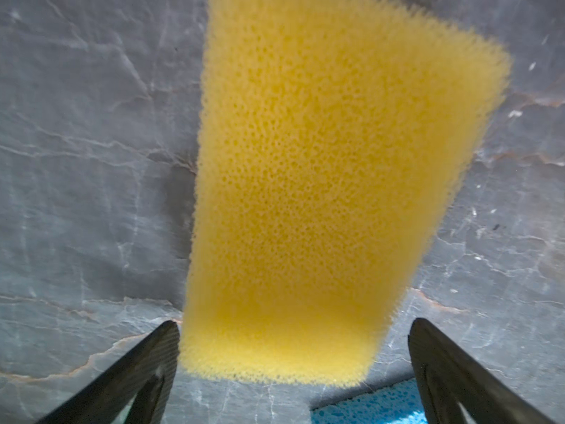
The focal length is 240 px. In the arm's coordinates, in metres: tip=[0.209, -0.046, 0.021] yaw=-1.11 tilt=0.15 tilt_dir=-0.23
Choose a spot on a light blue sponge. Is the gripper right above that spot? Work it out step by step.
Light blue sponge: pixel (391, 405)
Where the gripper would land: (289, 306)
Offset right in the picture ≈ 0.054 m
Offset up in the picture ≈ -0.060 m
Picture right, in the arm's axes = (cos(yaw), sin(yaw)) = (cos(-1.11), sin(-1.11)) = (0.445, -0.896)
Picture up, in the arm's axes = (-sin(yaw), cos(yaw)) = (0.896, 0.445)
Move = offset right * picture right + offset up * picture up = 0.054 * (0.445, -0.896) + (-0.060) * (0.896, 0.445) = (-0.030, -0.075) m
New position = tip + move = (0.209, -0.046) + (-0.030, -0.075) = (0.179, -0.121) m
Length of the move = sqrt((-0.030)^2 + (-0.075)^2) = 0.081 m
Lined up (within 0.02 m)? 0.081 >= 0.02, so no
